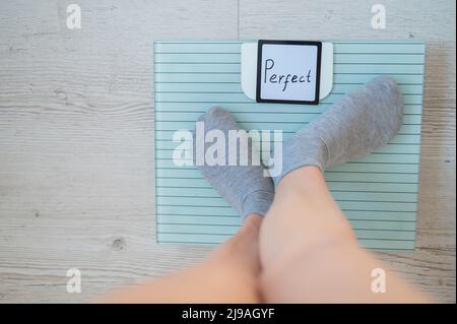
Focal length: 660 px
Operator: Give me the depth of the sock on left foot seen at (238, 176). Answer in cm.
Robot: 91.7 cm
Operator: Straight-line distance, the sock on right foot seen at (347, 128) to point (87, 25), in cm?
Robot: 38.6 cm
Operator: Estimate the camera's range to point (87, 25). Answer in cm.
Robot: 91.6 cm
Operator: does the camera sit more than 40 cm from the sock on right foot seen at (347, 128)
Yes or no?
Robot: Yes
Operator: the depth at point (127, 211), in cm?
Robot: 94.5 cm
